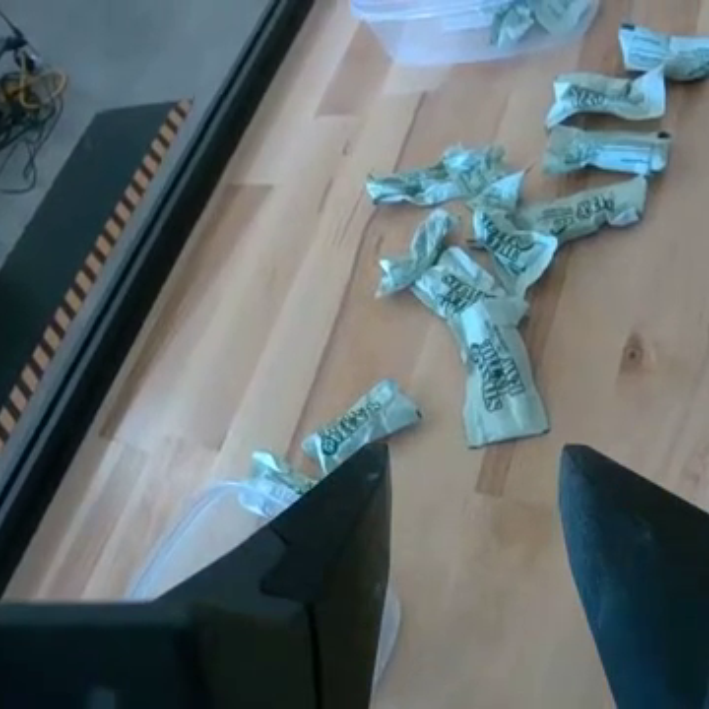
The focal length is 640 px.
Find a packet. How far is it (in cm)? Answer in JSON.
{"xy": [385, 412], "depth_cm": 26.8}
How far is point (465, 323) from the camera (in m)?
0.275
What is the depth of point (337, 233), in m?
0.344
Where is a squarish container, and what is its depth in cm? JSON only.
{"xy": [434, 32], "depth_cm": 35.6}
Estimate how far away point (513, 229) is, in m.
0.288
